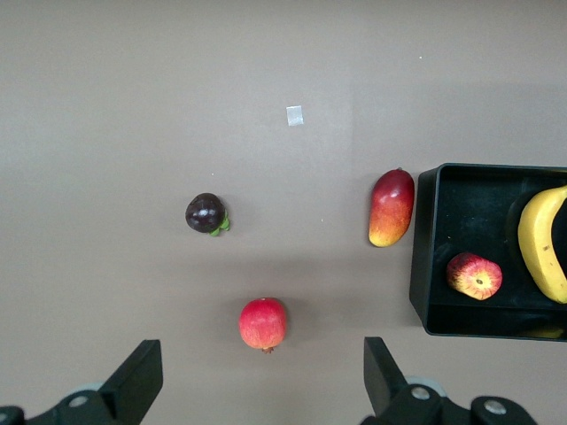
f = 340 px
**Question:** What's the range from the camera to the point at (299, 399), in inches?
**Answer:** I'd estimate 23.6 in.

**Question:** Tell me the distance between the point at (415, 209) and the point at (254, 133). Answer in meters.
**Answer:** 0.287 m or so.

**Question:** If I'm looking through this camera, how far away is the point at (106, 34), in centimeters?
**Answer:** 54.6 cm from the camera.

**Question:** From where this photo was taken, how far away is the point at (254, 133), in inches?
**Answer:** Around 21.8 in.

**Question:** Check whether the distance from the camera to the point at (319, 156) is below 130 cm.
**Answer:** yes

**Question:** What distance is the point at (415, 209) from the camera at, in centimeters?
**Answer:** Somewhere near 55.3 cm.

